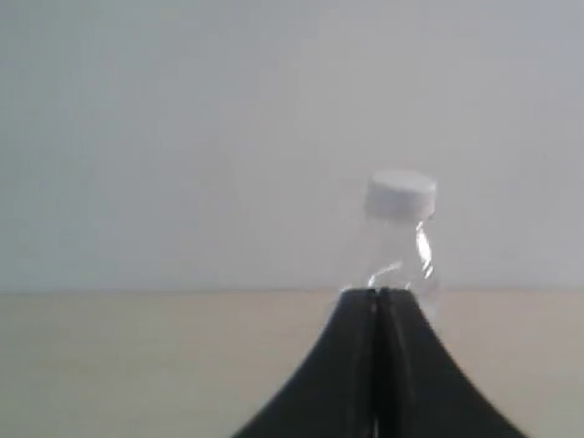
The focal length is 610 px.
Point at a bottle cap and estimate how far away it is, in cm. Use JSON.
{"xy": [399, 195], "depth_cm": 30.4}
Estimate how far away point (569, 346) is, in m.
0.64
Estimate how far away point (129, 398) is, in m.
0.49
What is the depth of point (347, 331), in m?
0.10
